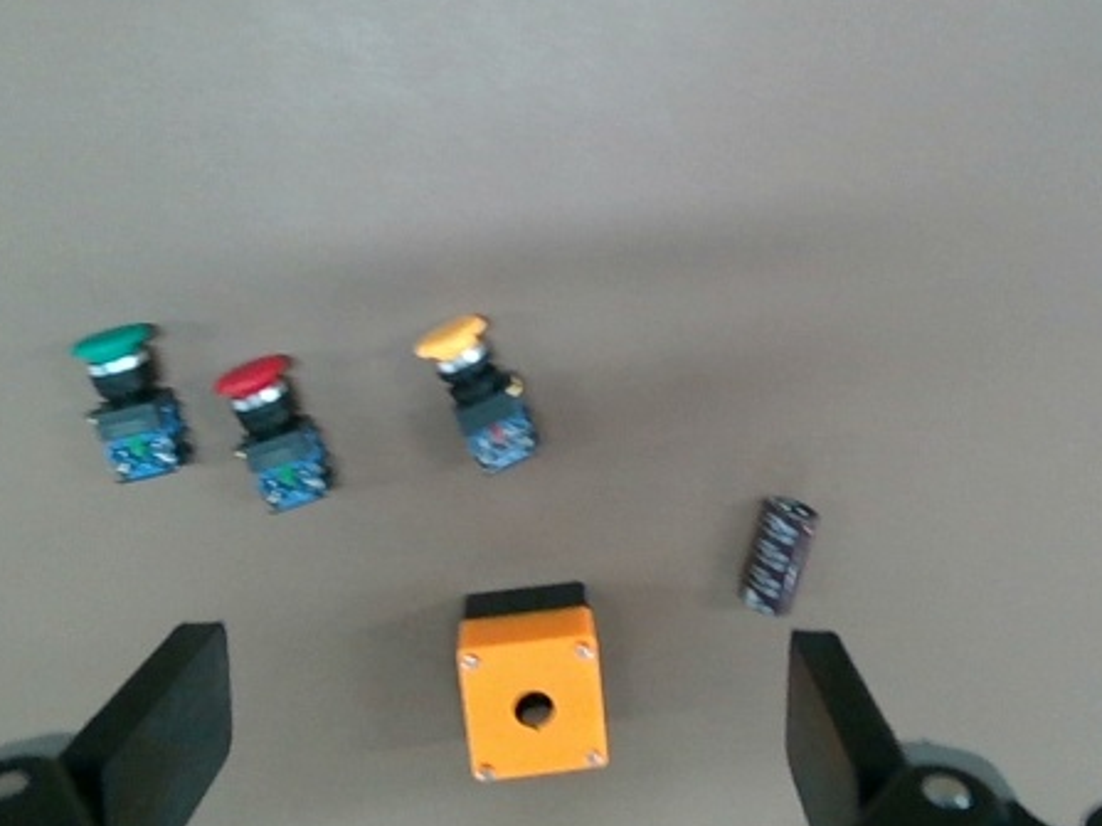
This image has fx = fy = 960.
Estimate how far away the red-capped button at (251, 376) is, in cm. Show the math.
True size ≈ 4.1 cm
Endpoints: (217, 394), (290, 357)
Size in pixels = √((290 − 217)² + (394 − 357)²) = 82 px
Distance from the camera = focal length × true size / size in pixels = 960 × 4.1 / 82 = 48.0 cm
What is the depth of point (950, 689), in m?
0.589
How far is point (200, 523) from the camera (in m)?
0.534
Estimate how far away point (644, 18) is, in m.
0.499
